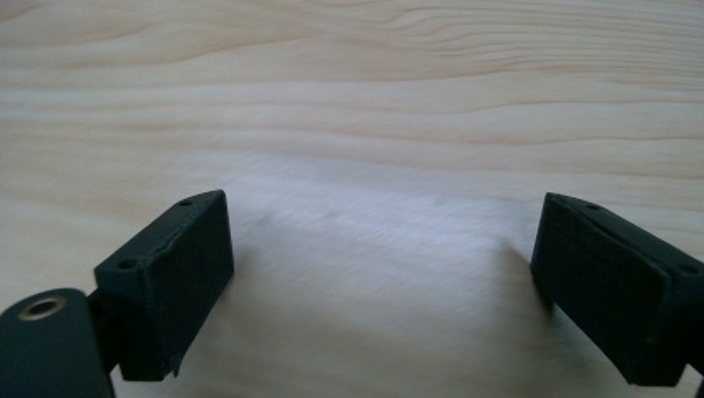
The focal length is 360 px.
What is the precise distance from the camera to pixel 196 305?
0.07 meters

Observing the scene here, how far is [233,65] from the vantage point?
0.13 meters

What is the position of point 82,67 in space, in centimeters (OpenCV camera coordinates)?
(-10.0, -4.9, 13.4)

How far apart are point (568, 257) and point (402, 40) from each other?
0.332 feet

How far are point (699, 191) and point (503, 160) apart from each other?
6.0cm

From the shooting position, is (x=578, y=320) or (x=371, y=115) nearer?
(x=578, y=320)

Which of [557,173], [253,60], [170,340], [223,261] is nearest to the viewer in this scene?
[170,340]

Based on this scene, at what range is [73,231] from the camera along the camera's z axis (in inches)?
4.11

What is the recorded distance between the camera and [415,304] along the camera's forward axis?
0.10 meters

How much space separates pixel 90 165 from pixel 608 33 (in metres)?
0.20

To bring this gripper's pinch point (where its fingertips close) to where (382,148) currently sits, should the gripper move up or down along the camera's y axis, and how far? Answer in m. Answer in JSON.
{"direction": "up", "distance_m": 0.023}

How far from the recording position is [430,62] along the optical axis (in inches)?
5.31

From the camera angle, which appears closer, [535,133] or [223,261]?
[223,261]

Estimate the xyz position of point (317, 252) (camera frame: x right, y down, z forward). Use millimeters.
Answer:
(-9, 15, 102)

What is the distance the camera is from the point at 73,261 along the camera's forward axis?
10.0 centimetres

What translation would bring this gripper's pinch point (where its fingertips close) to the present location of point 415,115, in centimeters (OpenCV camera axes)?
(1.3, -3.5, 1.1)

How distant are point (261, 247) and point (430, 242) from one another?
4.8cm

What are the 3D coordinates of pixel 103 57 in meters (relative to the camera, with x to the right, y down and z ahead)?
(-0.094, -0.054, 0.136)

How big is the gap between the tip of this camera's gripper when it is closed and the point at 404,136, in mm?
29

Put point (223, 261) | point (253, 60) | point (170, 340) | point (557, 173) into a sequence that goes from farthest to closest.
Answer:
point (253, 60), point (557, 173), point (223, 261), point (170, 340)

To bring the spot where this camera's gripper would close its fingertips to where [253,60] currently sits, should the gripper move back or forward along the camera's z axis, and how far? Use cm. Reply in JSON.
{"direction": "forward", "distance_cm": 2.3}

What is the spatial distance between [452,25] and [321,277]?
4.44 inches

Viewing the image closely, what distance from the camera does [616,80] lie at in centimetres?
13.2

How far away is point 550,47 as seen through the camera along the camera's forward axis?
139mm

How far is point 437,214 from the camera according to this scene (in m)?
0.11
